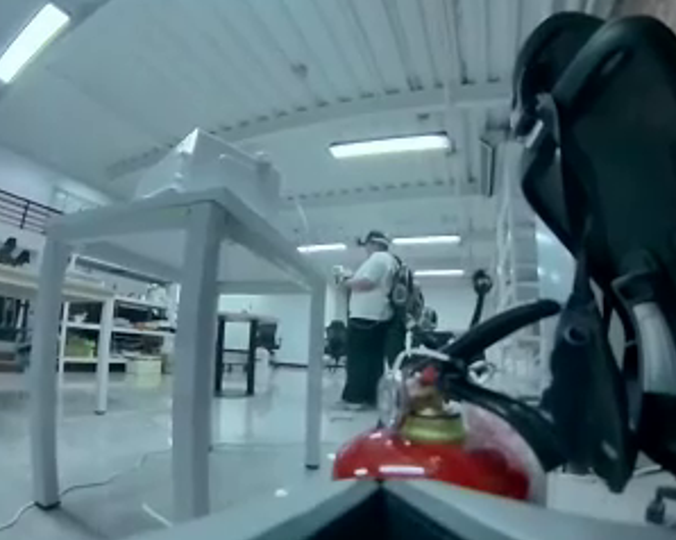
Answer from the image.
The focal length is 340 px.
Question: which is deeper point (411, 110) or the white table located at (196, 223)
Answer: Point (411, 110)

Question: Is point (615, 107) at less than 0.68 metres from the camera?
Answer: Yes

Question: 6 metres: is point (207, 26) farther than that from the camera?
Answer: No

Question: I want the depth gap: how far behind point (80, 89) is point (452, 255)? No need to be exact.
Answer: 1.9 metres

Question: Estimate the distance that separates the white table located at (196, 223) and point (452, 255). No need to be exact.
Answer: 4.6 metres

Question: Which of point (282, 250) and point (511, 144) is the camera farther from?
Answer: Point (511, 144)

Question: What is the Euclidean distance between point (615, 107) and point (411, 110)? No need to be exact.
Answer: 2.9 metres

